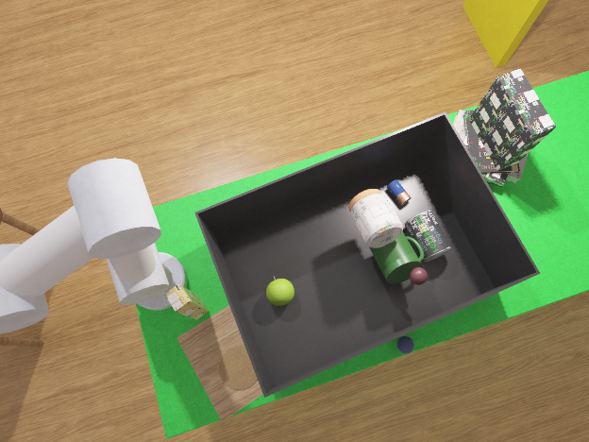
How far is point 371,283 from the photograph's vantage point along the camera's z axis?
3.758 ft

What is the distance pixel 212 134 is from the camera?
6.572ft

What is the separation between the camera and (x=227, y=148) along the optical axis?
6.502ft

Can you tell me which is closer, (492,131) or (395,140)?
(395,140)

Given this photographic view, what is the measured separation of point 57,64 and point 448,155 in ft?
6.139

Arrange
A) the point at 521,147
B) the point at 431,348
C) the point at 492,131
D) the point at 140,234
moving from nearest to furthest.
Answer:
the point at 140,234 < the point at 521,147 < the point at 492,131 < the point at 431,348

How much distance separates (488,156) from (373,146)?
0.353 metres

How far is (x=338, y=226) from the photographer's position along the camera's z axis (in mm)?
1191

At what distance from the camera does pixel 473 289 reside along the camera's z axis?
1135 millimetres

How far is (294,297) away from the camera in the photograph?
1141 mm

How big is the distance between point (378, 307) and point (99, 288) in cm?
119.5

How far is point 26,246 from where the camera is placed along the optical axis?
709 millimetres

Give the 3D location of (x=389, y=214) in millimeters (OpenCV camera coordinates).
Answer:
(204, -13, 992)

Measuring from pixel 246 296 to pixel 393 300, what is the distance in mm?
361

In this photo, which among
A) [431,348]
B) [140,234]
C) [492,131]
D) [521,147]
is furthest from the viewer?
[431,348]

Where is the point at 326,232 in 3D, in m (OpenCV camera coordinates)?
(0.082, 0.030, 1.186)

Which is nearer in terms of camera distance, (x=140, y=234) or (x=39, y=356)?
(x=140, y=234)

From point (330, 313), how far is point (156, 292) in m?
0.414

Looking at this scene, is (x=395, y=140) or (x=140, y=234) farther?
(x=395, y=140)

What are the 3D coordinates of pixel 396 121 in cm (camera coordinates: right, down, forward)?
(44.5, -43.2, 200.0)

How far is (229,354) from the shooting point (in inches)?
43.45

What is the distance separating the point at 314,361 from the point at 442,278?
1.231 feet

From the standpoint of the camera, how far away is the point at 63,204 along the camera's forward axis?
6.319ft
